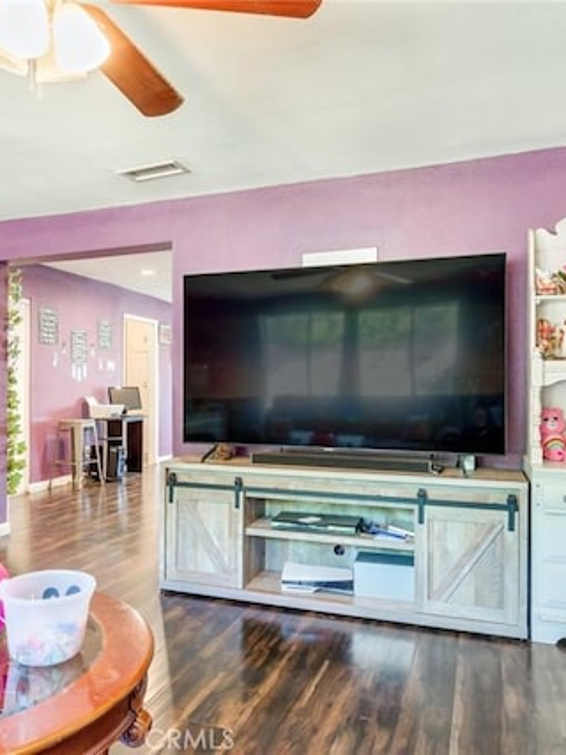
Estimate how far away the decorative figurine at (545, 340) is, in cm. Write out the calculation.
Edge pixels: (546, 318), (546, 358)
Physical size ~ 19.4 cm
Apparent size = 358 - 318 = 40 px
Focal length ~ 590 px
Distance from the camera = focal length * physical size / apparent size = 590 * 19.4 / 40 = 286.1 cm
